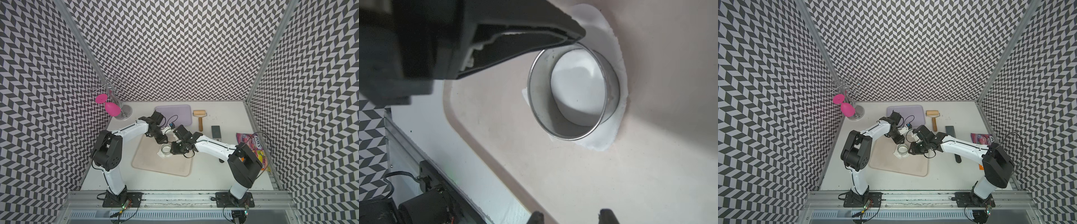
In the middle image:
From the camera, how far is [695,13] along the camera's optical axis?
0.356 feet

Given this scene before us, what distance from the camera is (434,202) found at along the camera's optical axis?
1.149 ft

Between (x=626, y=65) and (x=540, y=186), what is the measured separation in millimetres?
151

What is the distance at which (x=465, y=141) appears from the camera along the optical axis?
10.94 inches

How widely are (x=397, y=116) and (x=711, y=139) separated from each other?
1.908 ft

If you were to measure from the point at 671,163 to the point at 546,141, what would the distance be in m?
0.112

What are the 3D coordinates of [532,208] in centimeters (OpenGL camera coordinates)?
(-0.6, -10.5, -22.5)

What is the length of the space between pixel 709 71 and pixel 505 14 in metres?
0.126

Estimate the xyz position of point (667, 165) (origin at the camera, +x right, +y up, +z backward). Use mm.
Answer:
(96, -37, -134)

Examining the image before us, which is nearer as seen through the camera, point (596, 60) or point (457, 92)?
point (596, 60)

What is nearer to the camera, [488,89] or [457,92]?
[488,89]

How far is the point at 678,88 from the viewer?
0.121 m

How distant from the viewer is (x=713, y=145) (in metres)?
0.115

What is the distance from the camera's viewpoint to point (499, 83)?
227mm

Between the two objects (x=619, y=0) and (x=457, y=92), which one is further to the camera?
(x=457, y=92)

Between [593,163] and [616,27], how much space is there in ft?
0.360

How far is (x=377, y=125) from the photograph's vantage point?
58.0cm

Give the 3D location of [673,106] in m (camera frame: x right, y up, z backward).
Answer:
(0.095, 0.004, -0.124)

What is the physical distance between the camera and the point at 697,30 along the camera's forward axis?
0.110 meters

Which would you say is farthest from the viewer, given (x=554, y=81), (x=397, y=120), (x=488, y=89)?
(x=397, y=120)

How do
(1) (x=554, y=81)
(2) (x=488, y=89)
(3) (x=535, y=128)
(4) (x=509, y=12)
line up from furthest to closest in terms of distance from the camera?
1. (2) (x=488, y=89)
2. (3) (x=535, y=128)
3. (1) (x=554, y=81)
4. (4) (x=509, y=12)

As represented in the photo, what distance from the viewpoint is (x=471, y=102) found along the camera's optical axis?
27.0 cm

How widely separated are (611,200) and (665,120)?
0.081 m
